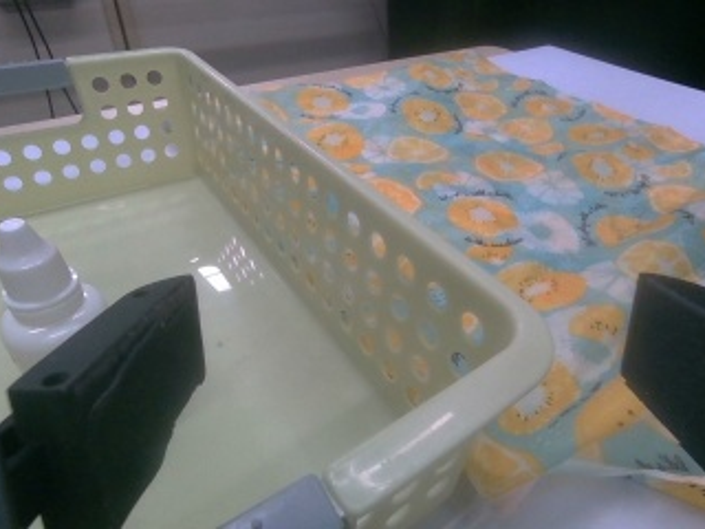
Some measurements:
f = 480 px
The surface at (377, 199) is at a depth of 6.2 inches.
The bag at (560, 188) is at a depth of 12.9 inches.
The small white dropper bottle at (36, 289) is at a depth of 5.6 inches.
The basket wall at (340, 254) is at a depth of 7.3 inches.
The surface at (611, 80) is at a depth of 20.5 inches.
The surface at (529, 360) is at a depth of 4.1 inches.
